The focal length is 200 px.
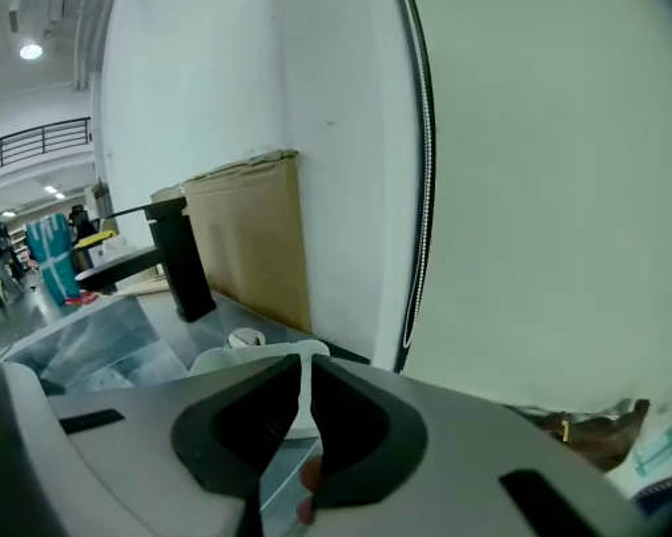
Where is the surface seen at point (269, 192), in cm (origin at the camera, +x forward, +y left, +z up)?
(20.6, 7.4, 8.6)

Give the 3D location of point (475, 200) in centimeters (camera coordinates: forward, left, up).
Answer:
(27.4, -21.9, 10.0)

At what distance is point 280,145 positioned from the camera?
22.0 cm

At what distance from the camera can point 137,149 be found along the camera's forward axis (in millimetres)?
485

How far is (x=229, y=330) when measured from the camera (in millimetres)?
245

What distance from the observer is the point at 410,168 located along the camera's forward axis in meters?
0.245

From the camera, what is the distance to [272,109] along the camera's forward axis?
8.06 inches

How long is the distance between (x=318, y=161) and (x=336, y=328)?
0.199m

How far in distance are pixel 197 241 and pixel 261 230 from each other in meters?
0.222

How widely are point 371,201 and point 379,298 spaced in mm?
99

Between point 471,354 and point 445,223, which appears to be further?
point 471,354

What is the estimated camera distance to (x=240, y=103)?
8.65 inches

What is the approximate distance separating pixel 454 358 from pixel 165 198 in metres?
0.793

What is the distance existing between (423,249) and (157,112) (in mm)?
768

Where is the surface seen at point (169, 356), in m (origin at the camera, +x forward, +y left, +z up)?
(0.195, 0.208, -0.120)

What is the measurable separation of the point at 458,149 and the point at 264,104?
289mm

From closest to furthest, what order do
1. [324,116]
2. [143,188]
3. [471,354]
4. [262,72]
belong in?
1. [324,116]
2. [262,72]
3. [471,354]
4. [143,188]

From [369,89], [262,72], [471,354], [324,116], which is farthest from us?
[471,354]

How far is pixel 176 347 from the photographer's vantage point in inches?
8.18

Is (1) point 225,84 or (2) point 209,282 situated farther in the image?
(2) point 209,282

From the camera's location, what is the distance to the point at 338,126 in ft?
0.510

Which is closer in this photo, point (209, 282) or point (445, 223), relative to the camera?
point (445, 223)

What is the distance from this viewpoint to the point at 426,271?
0.347 m
